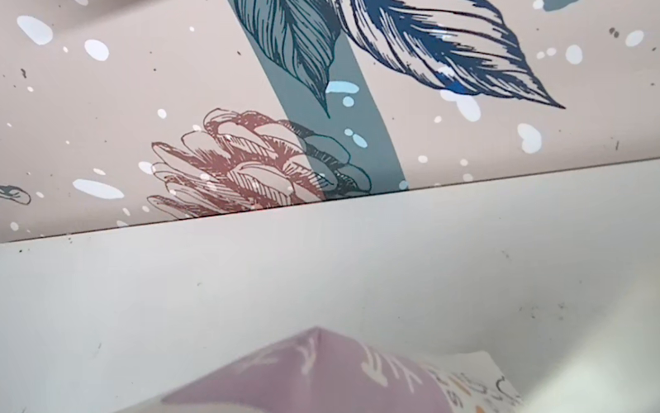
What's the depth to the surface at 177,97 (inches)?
20.6 inches
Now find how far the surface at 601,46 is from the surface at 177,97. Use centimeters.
36.3 centimeters
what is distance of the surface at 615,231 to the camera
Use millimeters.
413 millimeters
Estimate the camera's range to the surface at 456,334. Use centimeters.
41.1 centimeters
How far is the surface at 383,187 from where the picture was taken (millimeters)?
544 millimeters
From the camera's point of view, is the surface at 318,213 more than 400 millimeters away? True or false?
True
